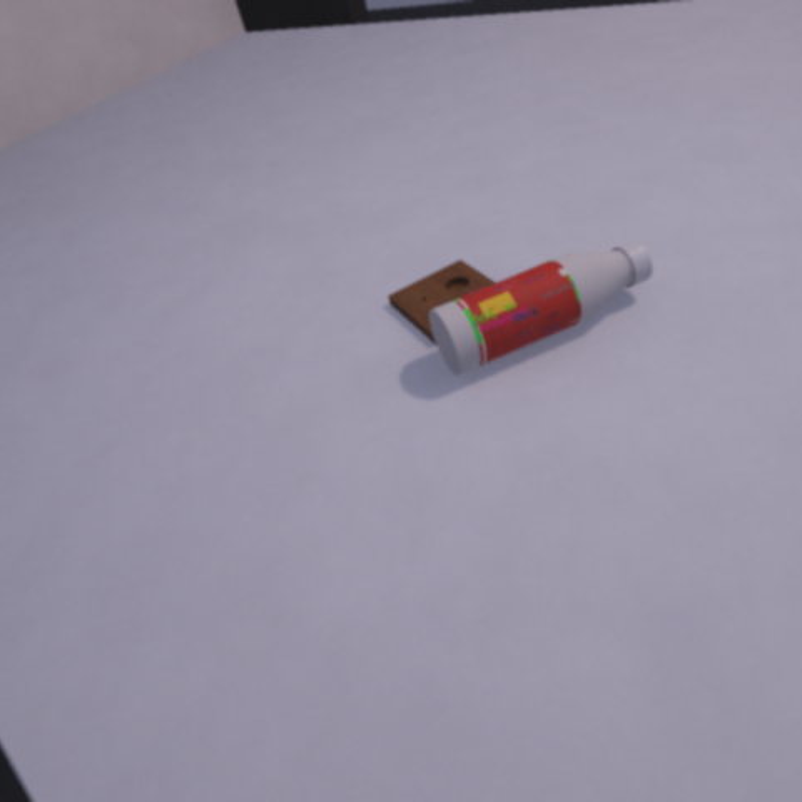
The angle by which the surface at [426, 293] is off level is 0°.
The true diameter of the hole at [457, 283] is 2.0 cm.
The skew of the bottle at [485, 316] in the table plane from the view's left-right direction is 21°.
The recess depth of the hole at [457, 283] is 0.7 cm.
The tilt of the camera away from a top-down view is 49°.
